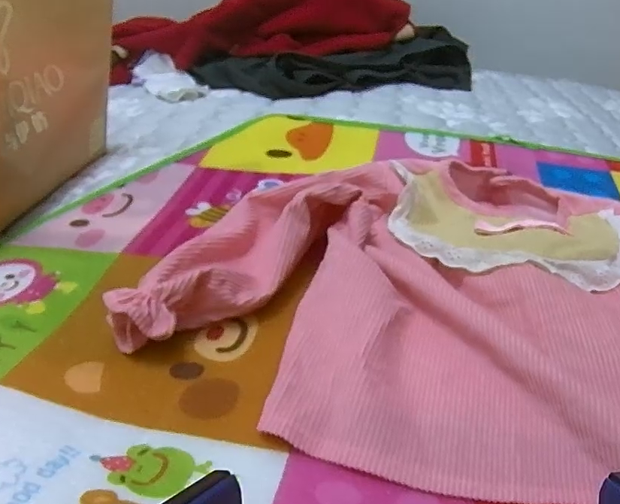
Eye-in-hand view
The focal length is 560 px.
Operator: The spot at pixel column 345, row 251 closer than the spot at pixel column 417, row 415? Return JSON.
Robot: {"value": false}
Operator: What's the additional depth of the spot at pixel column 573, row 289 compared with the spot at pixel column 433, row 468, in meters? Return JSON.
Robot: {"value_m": 0.093}
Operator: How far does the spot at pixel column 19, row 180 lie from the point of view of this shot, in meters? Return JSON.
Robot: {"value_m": 0.557}
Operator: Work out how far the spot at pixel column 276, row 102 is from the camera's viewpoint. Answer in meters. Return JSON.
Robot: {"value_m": 0.963}
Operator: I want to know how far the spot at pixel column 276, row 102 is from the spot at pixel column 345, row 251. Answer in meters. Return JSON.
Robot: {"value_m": 0.616}
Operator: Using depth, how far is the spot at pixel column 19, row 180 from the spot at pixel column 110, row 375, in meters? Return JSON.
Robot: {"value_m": 0.318}
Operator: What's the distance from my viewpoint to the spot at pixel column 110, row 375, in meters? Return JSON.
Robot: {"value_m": 0.357}
